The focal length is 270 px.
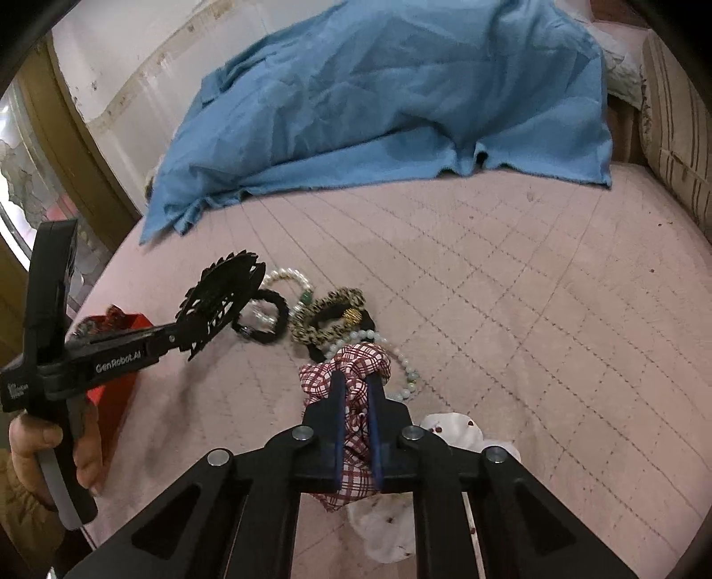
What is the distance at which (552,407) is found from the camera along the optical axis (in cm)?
12.7

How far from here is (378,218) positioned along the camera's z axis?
296 millimetres

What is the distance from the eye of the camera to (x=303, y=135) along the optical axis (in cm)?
37.8

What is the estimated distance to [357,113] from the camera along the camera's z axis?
335mm

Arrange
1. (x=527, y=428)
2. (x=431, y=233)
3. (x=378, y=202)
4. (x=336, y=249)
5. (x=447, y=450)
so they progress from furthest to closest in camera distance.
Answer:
(x=378, y=202), (x=336, y=249), (x=431, y=233), (x=527, y=428), (x=447, y=450)

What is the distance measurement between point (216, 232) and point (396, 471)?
0.460 m

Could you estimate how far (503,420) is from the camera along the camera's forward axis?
0.446ft

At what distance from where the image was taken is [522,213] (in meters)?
0.239

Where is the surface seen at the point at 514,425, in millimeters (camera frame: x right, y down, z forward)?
(98, 71, 131)

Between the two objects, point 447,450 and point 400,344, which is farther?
point 400,344

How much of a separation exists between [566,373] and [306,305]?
0.694 feet

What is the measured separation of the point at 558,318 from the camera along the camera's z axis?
6.32 inches

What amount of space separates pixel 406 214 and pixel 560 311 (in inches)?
7.47

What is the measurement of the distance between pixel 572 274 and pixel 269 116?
0.471 m

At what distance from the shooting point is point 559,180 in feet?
0.847

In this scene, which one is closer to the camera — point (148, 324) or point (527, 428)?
point (527, 428)

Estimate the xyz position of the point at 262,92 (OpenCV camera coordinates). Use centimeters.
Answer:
(-16.1, -39.0, 36.4)
